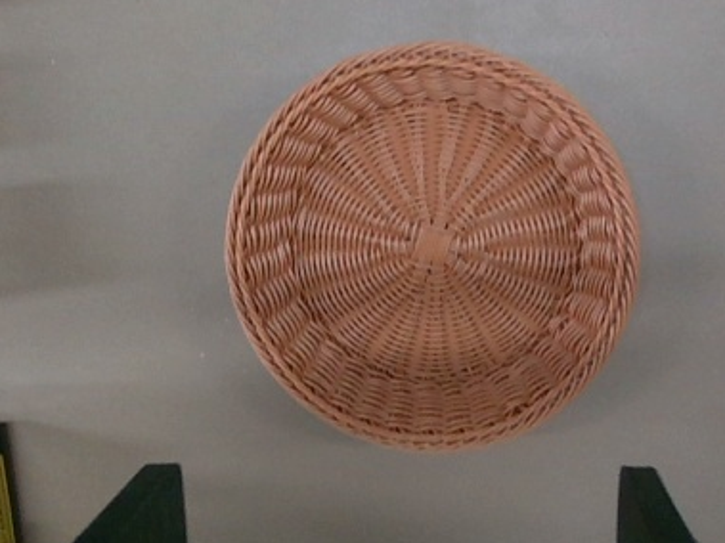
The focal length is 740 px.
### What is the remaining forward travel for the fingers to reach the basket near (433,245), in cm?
40.6 cm.

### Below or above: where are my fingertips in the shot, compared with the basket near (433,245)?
Below.

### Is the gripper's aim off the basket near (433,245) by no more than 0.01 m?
No.

